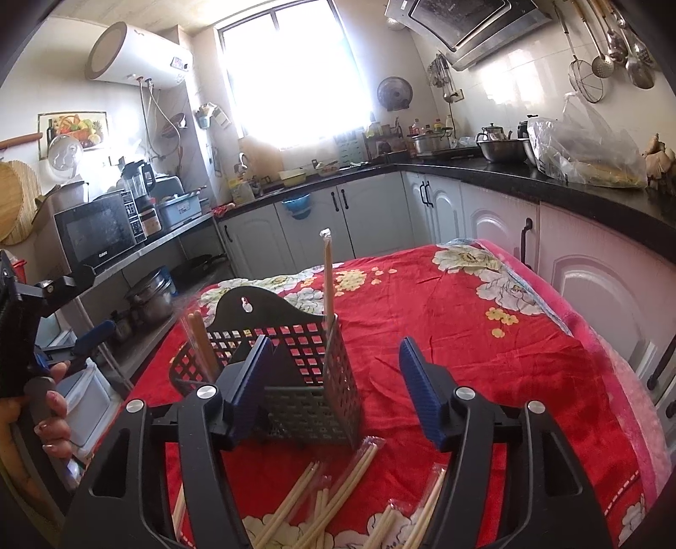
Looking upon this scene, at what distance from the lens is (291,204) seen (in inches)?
57.24

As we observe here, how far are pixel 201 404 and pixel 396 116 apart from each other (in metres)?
2.21

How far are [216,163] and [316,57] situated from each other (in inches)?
50.76

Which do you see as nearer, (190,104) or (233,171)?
(190,104)

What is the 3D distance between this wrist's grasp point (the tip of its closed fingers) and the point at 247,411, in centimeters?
6.1

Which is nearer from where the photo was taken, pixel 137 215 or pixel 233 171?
pixel 137 215

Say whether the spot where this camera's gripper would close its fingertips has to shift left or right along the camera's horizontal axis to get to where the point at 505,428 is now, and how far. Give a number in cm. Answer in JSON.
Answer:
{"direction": "right", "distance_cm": 5.4}

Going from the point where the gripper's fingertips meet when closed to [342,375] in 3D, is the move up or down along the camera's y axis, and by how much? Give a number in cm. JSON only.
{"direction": "down", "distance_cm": 4.8}

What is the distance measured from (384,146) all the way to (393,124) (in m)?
0.24

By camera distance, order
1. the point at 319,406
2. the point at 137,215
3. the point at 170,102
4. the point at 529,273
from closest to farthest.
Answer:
the point at 319,406
the point at 529,273
the point at 137,215
the point at 170,102

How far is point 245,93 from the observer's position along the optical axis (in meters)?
1.78

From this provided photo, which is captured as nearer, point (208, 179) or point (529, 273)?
point (529, 273)

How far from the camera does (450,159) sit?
0.93m

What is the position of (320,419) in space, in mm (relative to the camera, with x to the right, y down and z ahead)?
(-13, 120, 196)

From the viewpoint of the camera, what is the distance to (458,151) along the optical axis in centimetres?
96.6

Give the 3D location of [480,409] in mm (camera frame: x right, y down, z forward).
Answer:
(47, 43, 67)

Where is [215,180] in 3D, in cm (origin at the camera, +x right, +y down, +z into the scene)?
(-97.7, -78.7, 183.7)

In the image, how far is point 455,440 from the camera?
6.2cm

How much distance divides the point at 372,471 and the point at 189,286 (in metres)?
1.46

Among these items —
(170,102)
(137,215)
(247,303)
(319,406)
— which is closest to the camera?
(319,406)

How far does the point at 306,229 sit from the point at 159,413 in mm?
1615

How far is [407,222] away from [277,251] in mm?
872

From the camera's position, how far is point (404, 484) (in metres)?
0.17

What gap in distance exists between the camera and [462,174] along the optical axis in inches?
25.65

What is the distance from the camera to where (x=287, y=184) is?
6.035 feet

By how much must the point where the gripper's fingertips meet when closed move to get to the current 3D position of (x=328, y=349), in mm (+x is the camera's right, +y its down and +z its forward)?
(-7, 17, 60)

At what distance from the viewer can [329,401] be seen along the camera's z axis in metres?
0.18
